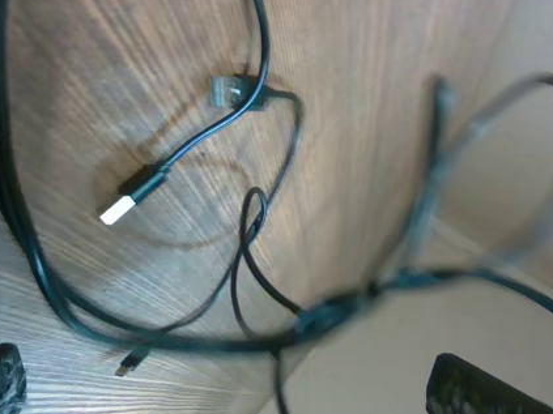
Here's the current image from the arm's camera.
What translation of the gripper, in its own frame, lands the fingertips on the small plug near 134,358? left: 6.2 cm, down: 12.5 cm, forward: 13.2 cm
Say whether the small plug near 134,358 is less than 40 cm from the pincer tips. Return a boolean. true
